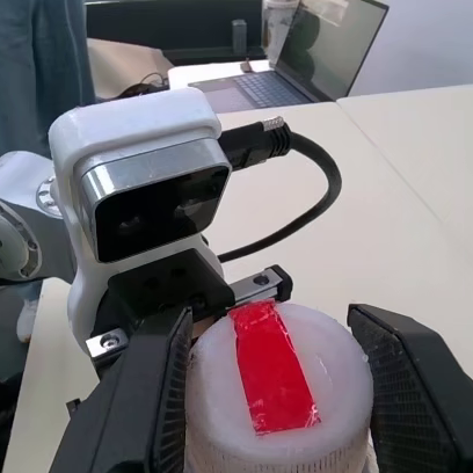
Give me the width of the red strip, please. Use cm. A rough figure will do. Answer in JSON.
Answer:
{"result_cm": 1}
